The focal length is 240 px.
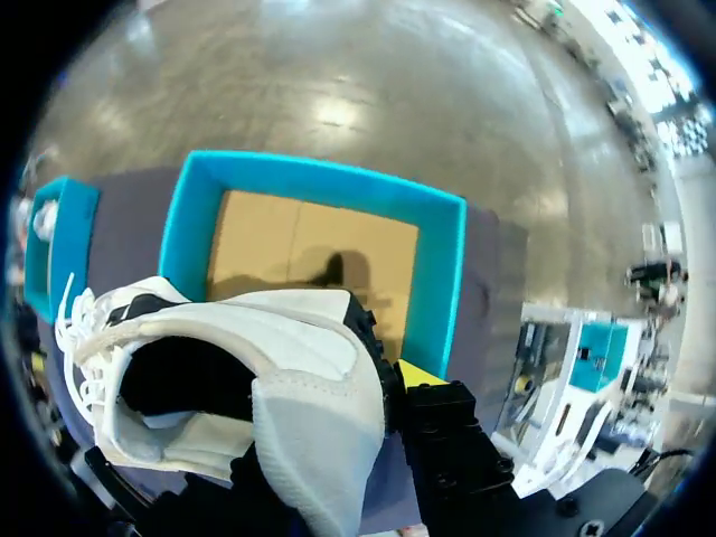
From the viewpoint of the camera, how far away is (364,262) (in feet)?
1.292

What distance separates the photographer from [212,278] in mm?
325

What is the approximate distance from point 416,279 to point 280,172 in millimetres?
271

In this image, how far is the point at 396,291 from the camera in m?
0.409

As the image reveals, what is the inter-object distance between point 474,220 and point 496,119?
1.812 meters

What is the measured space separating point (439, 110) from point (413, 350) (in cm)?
167.9

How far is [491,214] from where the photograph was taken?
474mm

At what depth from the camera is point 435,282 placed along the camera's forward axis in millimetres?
334

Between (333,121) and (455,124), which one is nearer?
(333,121)

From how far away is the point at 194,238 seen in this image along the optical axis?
0.260 meters

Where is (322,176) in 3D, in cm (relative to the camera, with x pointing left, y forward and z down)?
(6.3, 26.7, -12.1)

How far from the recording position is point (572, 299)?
69.61 inches

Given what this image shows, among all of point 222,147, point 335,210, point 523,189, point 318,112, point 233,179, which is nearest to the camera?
point 233,179

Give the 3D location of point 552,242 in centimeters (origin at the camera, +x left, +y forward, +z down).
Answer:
(-159.1, 165.1, -29.3)

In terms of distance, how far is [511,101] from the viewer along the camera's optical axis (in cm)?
157.7

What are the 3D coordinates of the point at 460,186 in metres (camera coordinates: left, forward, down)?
(-0.559, 1.376, -0.574)

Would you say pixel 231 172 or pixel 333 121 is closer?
pixel 231 172

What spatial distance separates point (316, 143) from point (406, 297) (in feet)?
3.702

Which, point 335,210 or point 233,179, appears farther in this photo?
point 335,210

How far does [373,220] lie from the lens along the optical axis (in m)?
0.396

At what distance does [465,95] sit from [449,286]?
6.502 ft

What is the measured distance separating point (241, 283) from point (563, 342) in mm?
1439

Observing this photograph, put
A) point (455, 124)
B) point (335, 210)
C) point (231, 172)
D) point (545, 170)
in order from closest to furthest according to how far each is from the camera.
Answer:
point (231, 172), point (335, 210), point (455, 124), point (545, 170)
